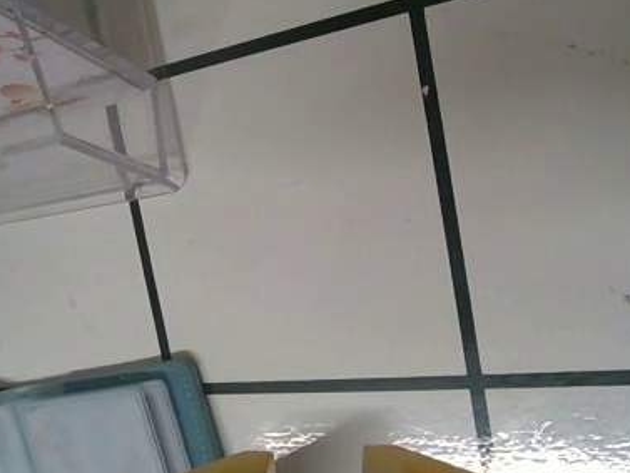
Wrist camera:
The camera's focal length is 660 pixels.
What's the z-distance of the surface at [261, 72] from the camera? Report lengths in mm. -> Roughly 186 mm from the viewpoint.
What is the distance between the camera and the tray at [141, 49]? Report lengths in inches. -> Roughly 7.8 in from the viewpoint.
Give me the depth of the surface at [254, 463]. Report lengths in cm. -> Close to 8.3 cm.
